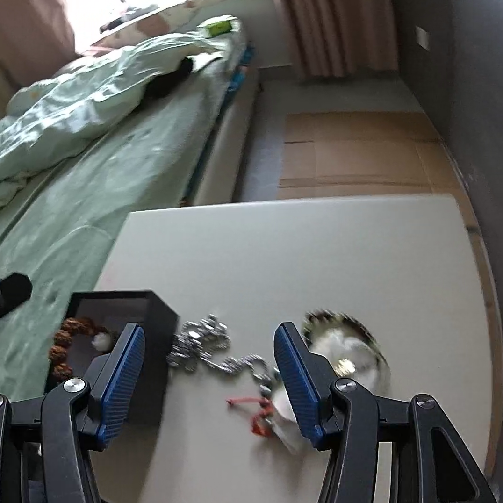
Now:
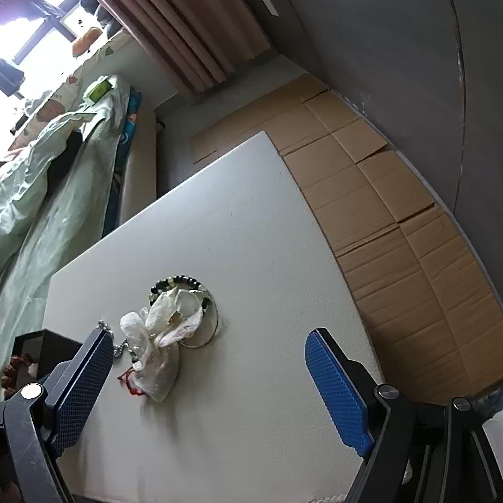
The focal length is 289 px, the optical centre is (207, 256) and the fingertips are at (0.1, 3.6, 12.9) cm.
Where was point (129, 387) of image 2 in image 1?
[254, 423]
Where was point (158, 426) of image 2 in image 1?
[273, 474]
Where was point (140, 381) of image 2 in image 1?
[284, 429]
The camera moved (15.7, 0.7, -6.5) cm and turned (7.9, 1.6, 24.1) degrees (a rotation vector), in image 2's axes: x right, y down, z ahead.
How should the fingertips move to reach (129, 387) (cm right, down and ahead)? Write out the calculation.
Match in image 1: (254, 423)
Lens distortion: too large to triangulate
Depth ≈ 23.3 cm
Right of the camera ≈ -7.0 cm
Down from the camera ≈ 11.7 cm
From the fingertips = (right, down, depth) - fingertips = (-7.0, 11.7, 23.3) - (0.1, 3.6, 12.9) = (-7.1, 8.1, 10.4) cm
Between the fingers? no
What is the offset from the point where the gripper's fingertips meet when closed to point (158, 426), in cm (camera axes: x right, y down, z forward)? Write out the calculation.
Match in image 1: (273, 474)
Lens distortion: too large to triangulate
Depth ≈ 21.3 cm
Right of the camera ≈ -4.2 cm
Down from the camera ≈ 14.5 cm
From the fingertips = (right, down, depth) - fingertips = (-4.2, 14.5, 21.3) - (0.1, 3.6, 12.9) = (-4.3, 10.9, 8.4) cm
Between the fingers? no
